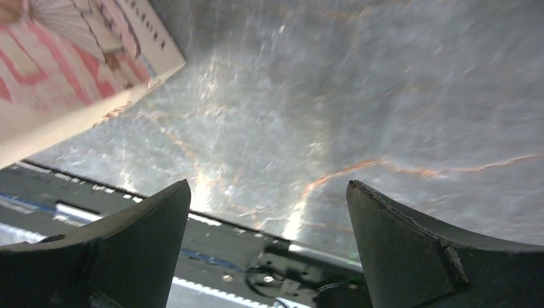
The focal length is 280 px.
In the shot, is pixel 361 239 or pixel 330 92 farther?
pixel 330 92

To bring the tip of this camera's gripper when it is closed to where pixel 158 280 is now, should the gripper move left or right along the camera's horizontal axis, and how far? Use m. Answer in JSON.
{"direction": "left", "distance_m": 0.042}

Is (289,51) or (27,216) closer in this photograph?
(289,51)

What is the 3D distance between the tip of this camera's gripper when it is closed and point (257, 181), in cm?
11.3

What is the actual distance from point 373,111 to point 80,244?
197mm

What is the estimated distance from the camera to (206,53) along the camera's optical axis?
0.694 ft

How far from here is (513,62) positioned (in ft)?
0.584

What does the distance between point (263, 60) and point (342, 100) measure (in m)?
0.066

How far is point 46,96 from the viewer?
11.9 centimetres

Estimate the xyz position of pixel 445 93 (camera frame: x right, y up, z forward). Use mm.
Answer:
(123, 43, 194)

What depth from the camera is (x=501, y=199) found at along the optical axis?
224 mm

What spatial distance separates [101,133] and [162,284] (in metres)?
0.211

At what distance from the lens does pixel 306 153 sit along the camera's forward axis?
0.237m

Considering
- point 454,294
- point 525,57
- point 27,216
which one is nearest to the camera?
point 454,294

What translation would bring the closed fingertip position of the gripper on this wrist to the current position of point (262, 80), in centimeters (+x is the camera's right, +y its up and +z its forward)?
(-0.5, 7.4, 6.4)

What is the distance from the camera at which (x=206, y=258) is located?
32.5 centimetres

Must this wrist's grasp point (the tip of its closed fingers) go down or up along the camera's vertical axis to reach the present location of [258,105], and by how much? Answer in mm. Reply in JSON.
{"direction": "up", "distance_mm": 57}

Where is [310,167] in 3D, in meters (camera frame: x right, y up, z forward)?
(0.035, -0.011, 0.243)

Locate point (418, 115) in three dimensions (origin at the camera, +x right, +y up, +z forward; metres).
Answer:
(0.110, 0.029, 0.205)

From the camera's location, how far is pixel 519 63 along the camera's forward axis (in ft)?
0.582

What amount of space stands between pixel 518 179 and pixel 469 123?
0.065m

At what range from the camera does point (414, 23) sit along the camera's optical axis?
0.582 feet

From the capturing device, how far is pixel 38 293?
56 millimetres

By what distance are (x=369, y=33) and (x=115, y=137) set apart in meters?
0.240

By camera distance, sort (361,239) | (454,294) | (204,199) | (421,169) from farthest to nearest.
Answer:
(204,199), (421,169), (361,239), (454,294)

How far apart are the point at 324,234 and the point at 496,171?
15.3cm

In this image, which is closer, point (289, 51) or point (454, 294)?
point (454, 294)
